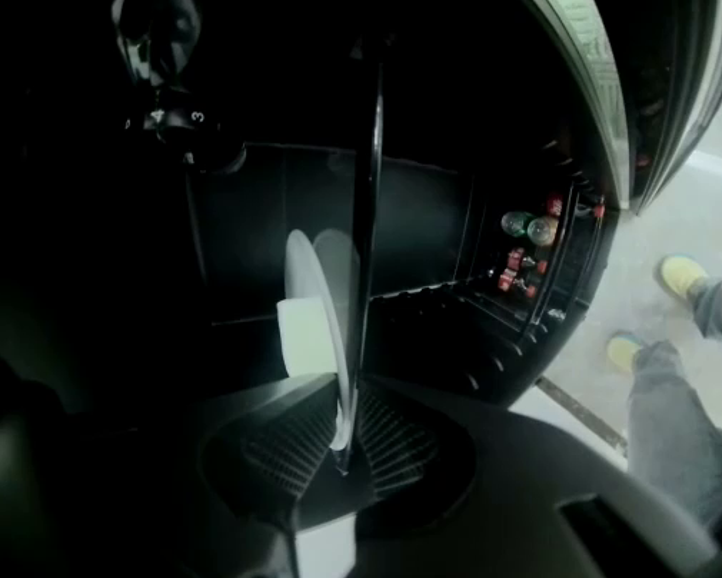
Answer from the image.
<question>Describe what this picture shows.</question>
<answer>A gripper holds a thin, pale disc inside a dark space, with some small red and glassy items further back and a person's legs and feet visible on the right.</answer>
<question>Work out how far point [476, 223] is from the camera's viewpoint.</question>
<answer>47.2 cm</answer>
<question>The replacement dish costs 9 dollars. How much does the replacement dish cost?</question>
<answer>9 dollars</answer>
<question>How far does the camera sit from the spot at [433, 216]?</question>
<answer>41.0 cm</answer>
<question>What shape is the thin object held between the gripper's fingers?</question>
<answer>Round and flat, like a disc</answer>
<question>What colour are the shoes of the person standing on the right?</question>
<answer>Yellow</answer>
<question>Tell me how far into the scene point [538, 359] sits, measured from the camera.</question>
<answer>31.3 cm</answer>
